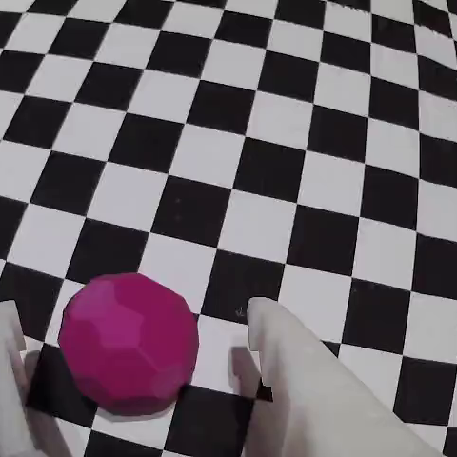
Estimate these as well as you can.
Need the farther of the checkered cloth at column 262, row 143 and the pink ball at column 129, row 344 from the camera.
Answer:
The checkered cloth is the farther one.
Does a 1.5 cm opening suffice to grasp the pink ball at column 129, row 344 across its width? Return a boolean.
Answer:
False
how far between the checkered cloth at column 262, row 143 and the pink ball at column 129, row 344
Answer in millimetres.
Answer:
I get 86 mm.
